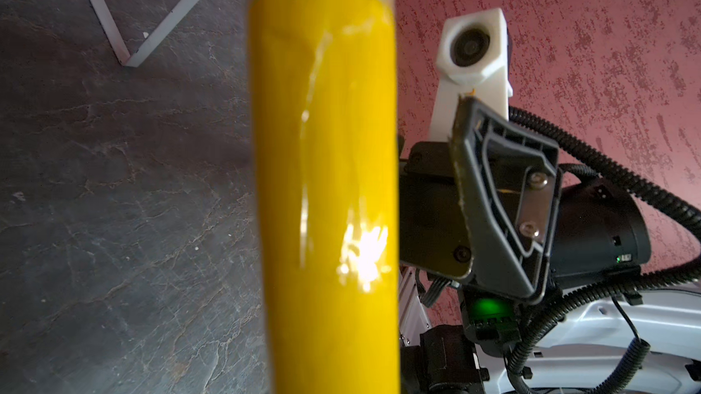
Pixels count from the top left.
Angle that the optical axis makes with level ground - 24 deg
